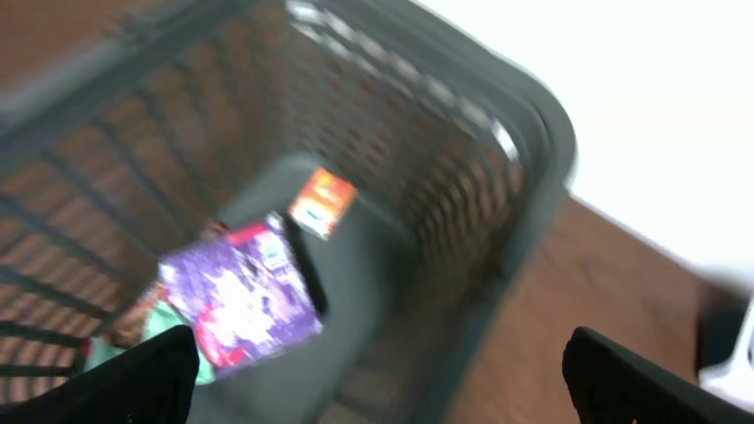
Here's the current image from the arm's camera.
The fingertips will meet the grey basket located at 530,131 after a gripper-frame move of 4.5 in to the right, 0.0 in up and 8.5 in forward.
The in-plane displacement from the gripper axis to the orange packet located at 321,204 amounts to 2.9 in to the left and 4.9 in down.
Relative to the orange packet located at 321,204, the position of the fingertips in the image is lower.
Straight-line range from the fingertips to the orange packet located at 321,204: 15.2 in.
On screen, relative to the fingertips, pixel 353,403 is lower.
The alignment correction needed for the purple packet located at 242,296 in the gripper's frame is 5.2 in to the left and 6.3 in down.
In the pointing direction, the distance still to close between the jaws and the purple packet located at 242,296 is 8.8 in.
